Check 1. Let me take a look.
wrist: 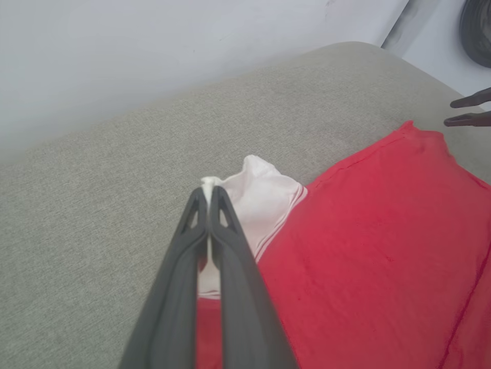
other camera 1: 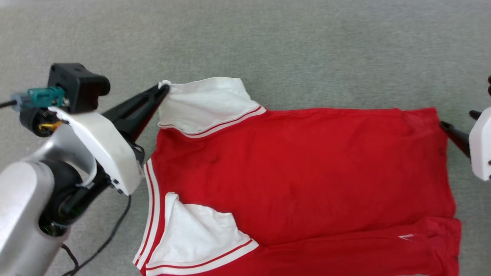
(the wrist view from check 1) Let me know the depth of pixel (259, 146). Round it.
Approx. 13 in

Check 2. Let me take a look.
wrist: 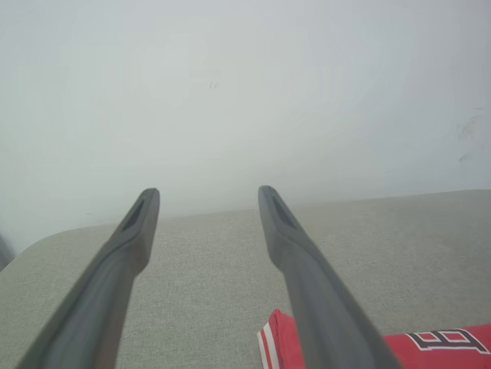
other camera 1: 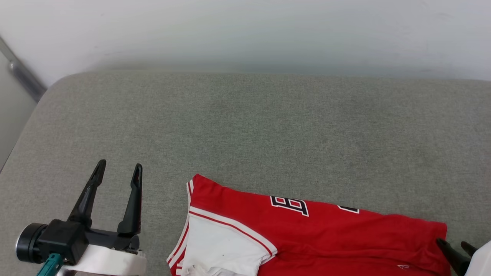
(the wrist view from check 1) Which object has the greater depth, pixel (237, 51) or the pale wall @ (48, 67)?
Pixel (237, 51)

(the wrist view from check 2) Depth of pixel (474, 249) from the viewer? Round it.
Approx. 16 in

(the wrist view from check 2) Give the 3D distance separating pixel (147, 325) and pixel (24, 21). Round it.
Approx. 26 in

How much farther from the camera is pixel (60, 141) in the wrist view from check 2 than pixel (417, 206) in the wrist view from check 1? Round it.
11 in

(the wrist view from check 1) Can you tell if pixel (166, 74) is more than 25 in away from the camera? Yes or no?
No

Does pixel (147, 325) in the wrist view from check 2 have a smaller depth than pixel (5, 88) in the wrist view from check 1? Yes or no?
Yes

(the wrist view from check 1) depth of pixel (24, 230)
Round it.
Approx. 9 in

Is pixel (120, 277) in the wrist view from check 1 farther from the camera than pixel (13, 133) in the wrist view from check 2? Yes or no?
No

